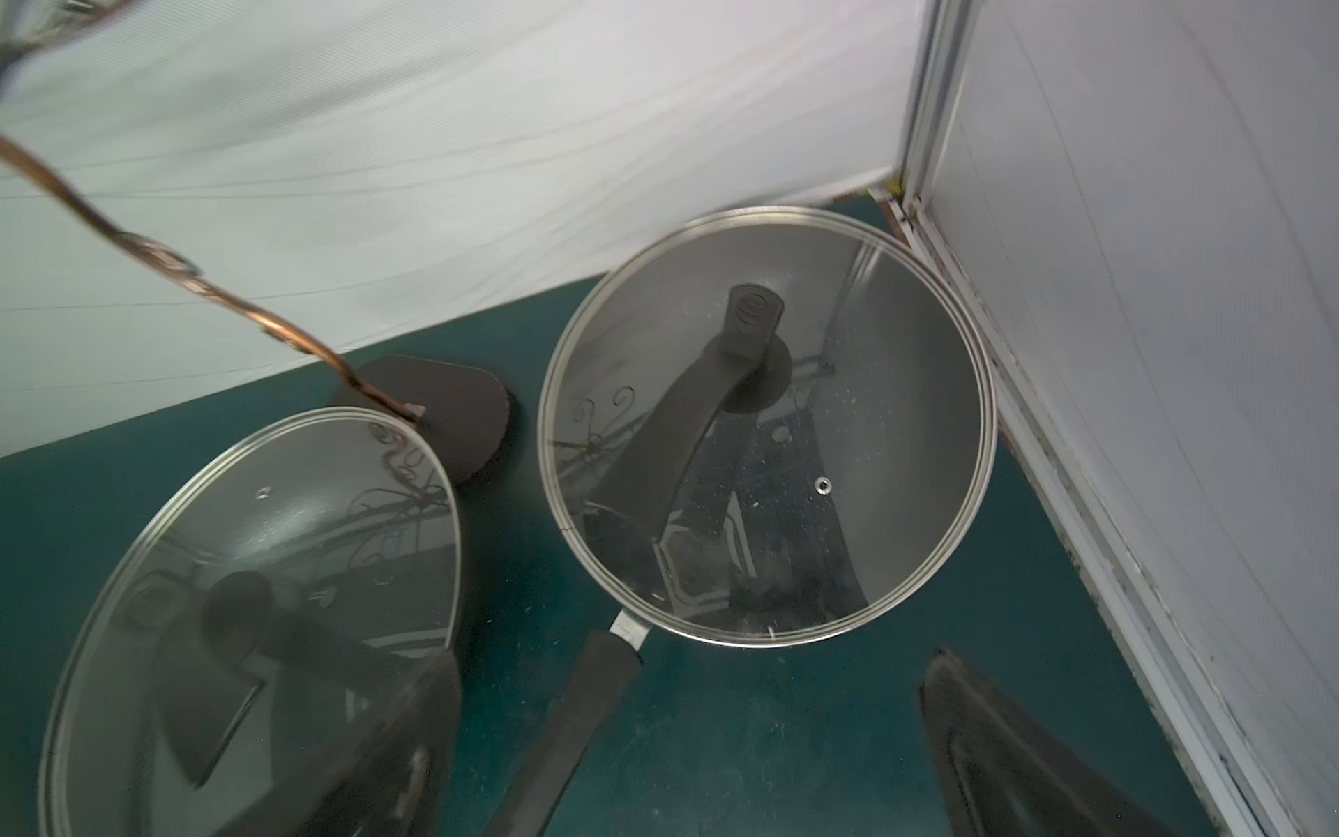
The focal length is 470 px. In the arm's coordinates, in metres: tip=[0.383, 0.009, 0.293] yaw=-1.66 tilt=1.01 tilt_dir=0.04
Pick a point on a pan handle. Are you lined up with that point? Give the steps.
Pan handle: at (607, 669)
Spot straight below the gripper: (757, 701)
Offset right in the image ≈ -0.082 m
Offset up in the image ≈ 0.014 m
Image right, in the arm's axes = (cos(yaw), sin(yaw)) = (cos(-1.66), sin(-1.66)) = (-0.089, -0.996)
Image up, in the arm's axes = (-sin(yaw), cos(yaw)) = (0.996, -0.089)
Move = offset right * image right + offset up * image up = -0.082 * (-0.089, -0.996) + 0.014 * (0.996, -0.089) = (0.021, 0.080) m
Goal = tip + move = (0.383, 0.009) + (0.021, 0.080) = (0.404, 0.089) m
Length of the move = sqrt(0.021^2 + 0.080^2) = 0.083 m
Lined up (within 0.02 m)? 0.083 >= 0.02, so no
